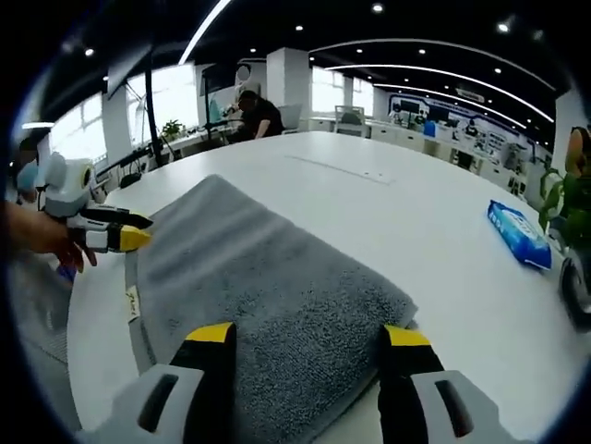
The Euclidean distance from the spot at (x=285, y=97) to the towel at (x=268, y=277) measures 166.3 inches.
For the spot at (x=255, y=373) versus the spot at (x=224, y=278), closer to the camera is the spot at (x=255, y=373).
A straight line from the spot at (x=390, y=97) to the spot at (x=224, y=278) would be 294.6 inches long.
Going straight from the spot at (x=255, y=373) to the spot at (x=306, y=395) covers 1.2 inches.
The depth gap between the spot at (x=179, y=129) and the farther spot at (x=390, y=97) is 110.5 inches.
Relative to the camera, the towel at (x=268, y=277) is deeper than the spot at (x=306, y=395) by 2.6 inches.
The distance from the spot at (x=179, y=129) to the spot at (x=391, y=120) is 211.0 inches.
